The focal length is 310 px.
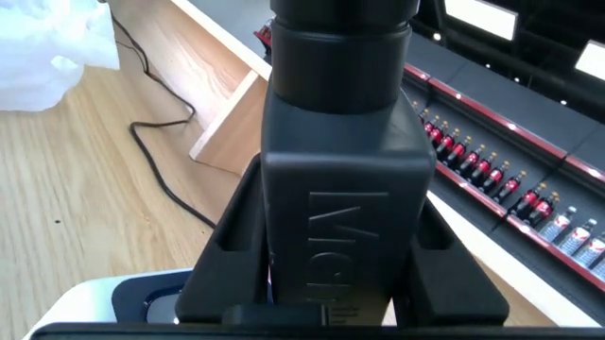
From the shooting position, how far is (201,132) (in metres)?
0.58

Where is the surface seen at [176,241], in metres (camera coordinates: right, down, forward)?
(-0.111, 0.062, 0.279)

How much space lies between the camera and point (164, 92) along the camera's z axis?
2.097 feet

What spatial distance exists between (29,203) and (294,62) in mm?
238

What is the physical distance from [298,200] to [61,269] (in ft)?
0.64

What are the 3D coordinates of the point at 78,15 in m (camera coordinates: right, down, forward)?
(-0.198, -0.141, 0.278)

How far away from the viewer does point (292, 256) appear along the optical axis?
7.7 cm

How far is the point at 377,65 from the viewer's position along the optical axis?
6.4 centimetres

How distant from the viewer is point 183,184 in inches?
14.67

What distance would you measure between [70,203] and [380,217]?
0.831ft

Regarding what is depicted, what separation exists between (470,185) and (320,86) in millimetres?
1843

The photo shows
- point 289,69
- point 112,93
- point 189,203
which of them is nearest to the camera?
point 289,69

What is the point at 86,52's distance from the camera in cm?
27.8

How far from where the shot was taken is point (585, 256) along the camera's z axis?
1.44 m

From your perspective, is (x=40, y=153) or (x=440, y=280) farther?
(x=40, y=153)

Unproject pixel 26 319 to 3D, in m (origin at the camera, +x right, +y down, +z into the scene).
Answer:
(-0.136, 0.074, 0.156)

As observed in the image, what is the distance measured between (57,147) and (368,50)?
0.32 meters

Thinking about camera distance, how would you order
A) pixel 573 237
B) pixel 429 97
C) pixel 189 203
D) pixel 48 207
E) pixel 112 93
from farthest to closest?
pixel 429 97 > pixel 573 237 > pixel 112 93 > pixel 189 203 > pixel 48 207

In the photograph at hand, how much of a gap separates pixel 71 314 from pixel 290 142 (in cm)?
11.5

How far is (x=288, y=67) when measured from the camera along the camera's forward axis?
0.07 metres

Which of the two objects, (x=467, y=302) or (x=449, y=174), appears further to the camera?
(x=449, y=174)

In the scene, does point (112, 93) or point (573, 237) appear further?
point (573, 237)

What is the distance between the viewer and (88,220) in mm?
232
